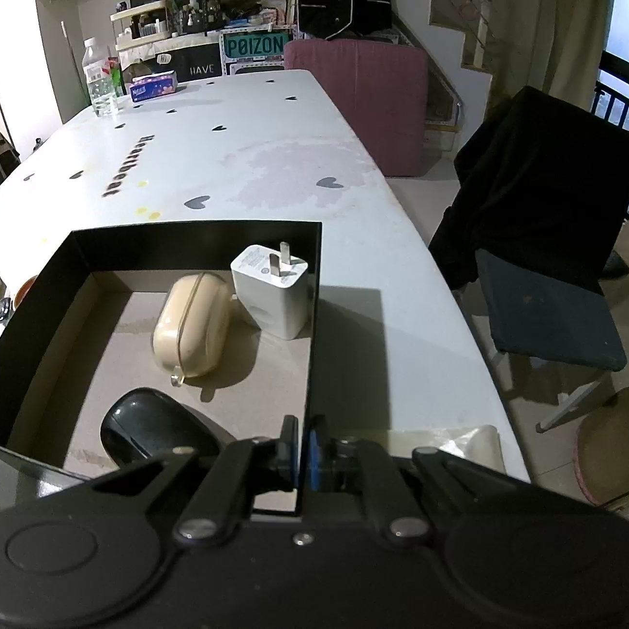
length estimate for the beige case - 7.4 cm
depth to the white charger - 20.9 cm
